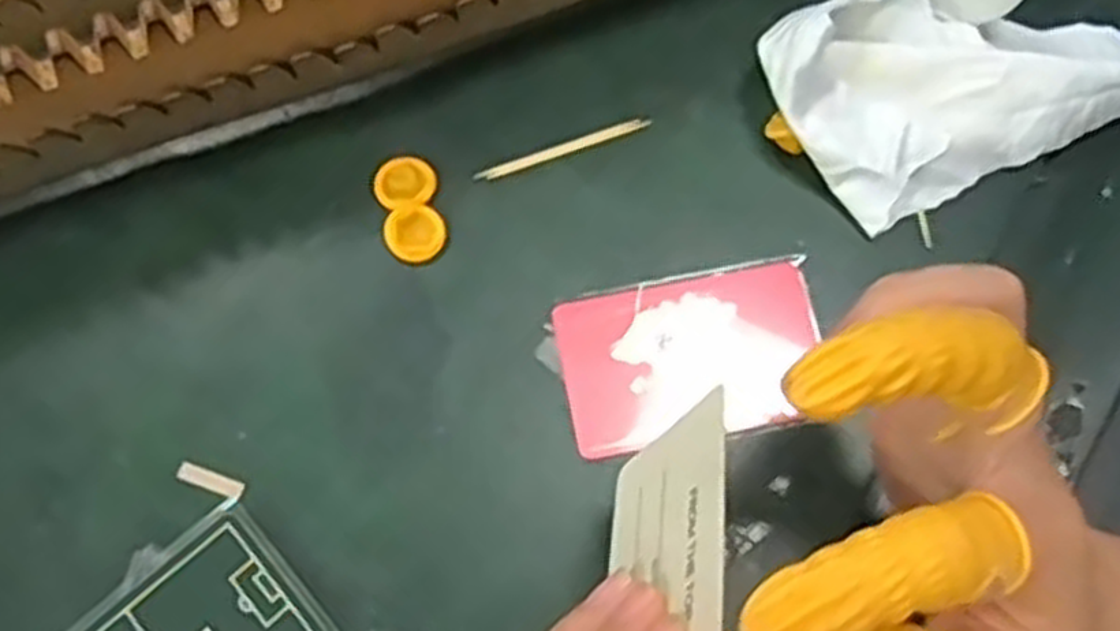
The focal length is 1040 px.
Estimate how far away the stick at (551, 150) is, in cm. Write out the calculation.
Edges: (473, 180), (650, 119)
True span ≈ 6.7 cm
Apparent span = sqrt((650 - 473)^2 + (180 - 119)^2) = 187 px
Depth = focal length * true span / apparent span = 1040 * 6.7 / 187 = 37.3 cm
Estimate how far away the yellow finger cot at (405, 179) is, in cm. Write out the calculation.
Edges: (372, 183), (438, 183)
True span ≈ 2.4 cm
Apparent span = 438 - 372 = 66 px
Depth = focal length * true span / apparent span = 1040 * 2.4 / 66 = 37.8 cm
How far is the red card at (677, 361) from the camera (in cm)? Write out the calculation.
Edges: (559, 376), (818, 325)
True span ≈ 8.9 cm
Apparent span = sqrt((818 - 559)^2 + (376 - 325)^2) = 264 px
Depth = focal length * true span / apparent span = 1040 * 8.9 / 264 = 35.1 cm
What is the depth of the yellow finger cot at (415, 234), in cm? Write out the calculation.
Edges: (382, 235), (448, 235)
True span ≈ 2.3 cm
Apparent span = 448 - 382 = 66 px
Depth = focal length * true span / apparent span = 1040 * 2.3 / 66 = 36.2 cm
